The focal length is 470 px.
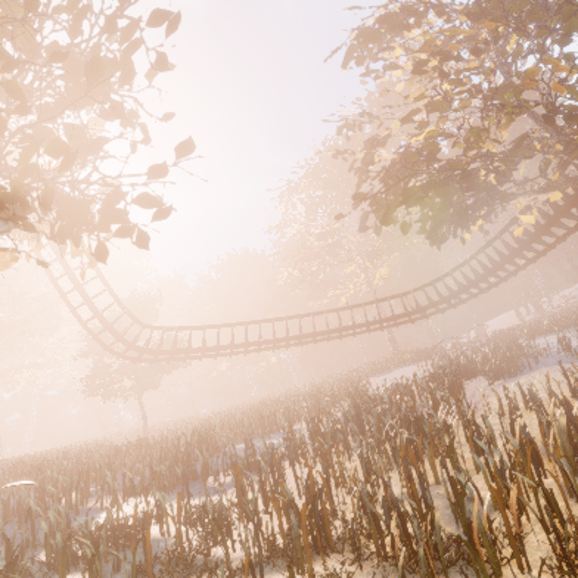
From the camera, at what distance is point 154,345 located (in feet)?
125

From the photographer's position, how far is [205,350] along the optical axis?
2990 centimetres

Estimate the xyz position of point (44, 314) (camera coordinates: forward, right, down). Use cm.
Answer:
(4352, -2114, 174)

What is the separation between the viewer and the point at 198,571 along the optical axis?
388 inches

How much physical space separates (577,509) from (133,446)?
21.8 m

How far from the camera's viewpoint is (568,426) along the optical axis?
1015 cm

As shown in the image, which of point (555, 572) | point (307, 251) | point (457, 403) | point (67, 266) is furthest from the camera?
point (307, 251)

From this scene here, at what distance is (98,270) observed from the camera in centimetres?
2648

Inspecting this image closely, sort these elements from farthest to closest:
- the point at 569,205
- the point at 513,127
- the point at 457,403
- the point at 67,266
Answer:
the point at 513,127
the point at 67,266
the point at 569,205
the point at 457,403

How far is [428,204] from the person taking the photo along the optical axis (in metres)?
15.3

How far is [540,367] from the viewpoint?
2210 centimetres

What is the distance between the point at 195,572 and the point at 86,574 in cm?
303

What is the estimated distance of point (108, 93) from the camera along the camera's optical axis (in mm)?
7123

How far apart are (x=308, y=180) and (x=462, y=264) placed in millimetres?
26068

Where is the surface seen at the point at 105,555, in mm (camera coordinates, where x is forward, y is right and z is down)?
(11404, -3877, 5548)

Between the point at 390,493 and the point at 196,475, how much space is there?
12140 millimetres

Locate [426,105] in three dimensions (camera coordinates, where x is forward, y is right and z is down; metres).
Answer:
(17.20, 5.40, -7.22)

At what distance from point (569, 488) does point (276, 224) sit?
4624cm

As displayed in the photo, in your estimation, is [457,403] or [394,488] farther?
[457,403]

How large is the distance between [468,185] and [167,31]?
12.4 meters

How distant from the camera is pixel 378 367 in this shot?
148ft

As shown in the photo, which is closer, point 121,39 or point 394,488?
point 121,39
